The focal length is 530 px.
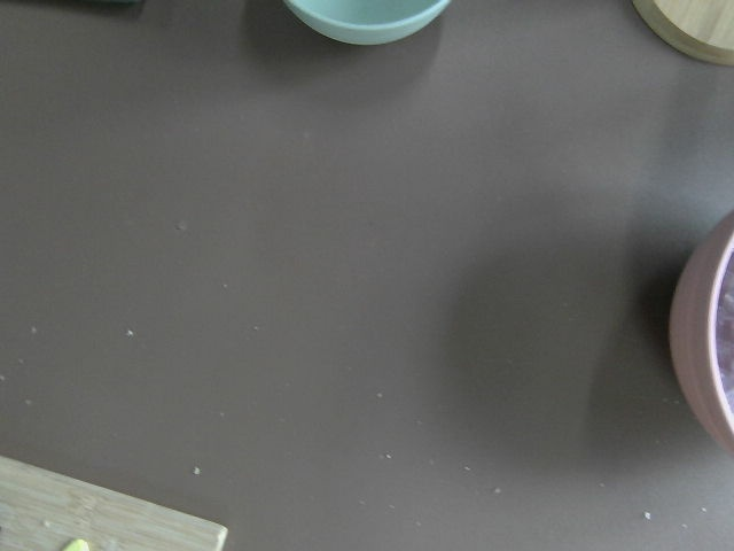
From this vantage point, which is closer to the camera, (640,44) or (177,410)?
(177,410)

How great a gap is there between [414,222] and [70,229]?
0.745 ft

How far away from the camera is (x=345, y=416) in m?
0.342

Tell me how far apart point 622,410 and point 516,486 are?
0.085m

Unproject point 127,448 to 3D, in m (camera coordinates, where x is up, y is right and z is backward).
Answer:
(-0.111, -0.153, -0.337)

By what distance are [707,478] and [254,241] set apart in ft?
1.096

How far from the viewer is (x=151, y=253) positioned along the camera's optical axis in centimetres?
34.9

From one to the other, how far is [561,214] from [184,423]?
0.283 metres

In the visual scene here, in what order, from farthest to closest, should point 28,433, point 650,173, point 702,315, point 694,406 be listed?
point 650,173 > point 28,433 > point 694,406 > point 702,315

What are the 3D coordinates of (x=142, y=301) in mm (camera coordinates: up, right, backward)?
(-18, -147, -346)

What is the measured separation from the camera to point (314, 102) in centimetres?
36.0

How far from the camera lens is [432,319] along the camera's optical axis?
1.146 ft

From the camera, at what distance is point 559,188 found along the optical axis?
359 millimetres

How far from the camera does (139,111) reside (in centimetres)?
35.7

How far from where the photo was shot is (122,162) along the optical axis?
1.160ft

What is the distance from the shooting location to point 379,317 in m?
0.348

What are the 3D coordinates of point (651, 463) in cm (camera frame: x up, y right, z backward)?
(-12.3, 18.4, -34.4)

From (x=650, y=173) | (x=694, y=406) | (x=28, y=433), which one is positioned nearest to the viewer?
(x=694, y=406)

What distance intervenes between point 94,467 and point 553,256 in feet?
1.072

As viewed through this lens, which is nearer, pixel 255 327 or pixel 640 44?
pixel 255 327

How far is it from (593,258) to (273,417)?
0.772 ft

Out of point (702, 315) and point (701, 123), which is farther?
point (701, 123)

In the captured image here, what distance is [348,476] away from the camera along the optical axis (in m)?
0.339
